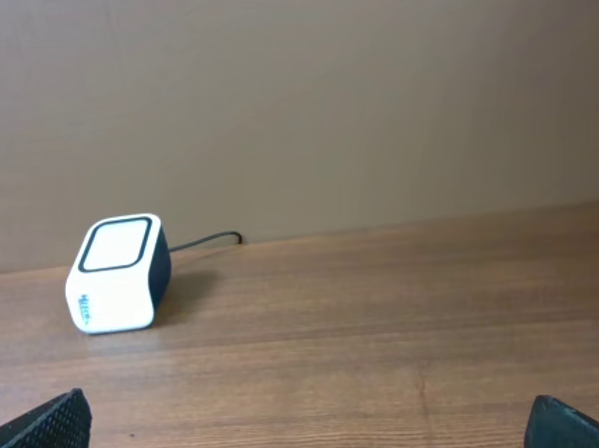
**Question:** Point to the scanner, then give the depth in inches. Not visible? Then just say 'absent'.
**Answer:** (117, 272), 18.3 in

